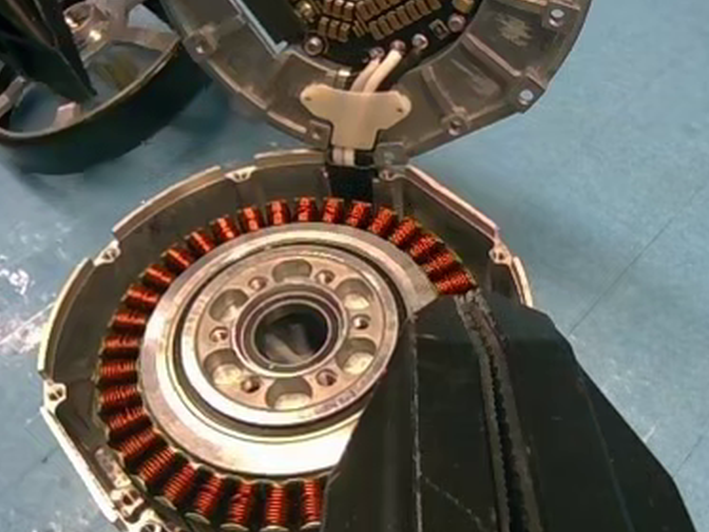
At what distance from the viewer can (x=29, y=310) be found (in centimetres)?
20.6

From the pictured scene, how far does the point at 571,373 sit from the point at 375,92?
102mm

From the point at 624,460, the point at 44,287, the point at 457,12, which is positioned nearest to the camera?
the point at 624,460

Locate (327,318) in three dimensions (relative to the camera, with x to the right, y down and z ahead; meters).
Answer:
(-0.005, 0.011, 0.157)

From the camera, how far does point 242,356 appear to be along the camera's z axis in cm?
15.2

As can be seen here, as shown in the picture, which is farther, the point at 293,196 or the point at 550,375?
the point at 293,196

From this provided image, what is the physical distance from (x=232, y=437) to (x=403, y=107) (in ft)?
0.257

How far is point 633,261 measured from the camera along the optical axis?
7.69 inches

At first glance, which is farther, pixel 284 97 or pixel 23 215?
pixel 23 215

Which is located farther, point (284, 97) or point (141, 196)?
point (141, 196)

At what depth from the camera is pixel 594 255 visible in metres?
0.197

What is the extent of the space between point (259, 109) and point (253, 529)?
0.093 metres

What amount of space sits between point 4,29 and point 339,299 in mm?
124

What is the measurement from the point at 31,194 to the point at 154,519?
14.1 centimetres

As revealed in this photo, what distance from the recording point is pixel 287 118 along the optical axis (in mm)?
178

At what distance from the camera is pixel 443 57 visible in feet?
0.518

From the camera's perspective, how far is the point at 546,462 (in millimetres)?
67

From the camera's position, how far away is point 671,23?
0.859 feet

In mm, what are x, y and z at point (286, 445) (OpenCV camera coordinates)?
(-13, 33, 140)

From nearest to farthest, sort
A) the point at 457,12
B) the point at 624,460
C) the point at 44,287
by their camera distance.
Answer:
the point at 624,460 < the point at 457,12 < the point at 44,287

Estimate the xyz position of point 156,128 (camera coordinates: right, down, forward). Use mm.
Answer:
(-63, -44, 239)

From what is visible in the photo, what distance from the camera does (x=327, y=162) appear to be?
0.583 ft

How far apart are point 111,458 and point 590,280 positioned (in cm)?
12.2
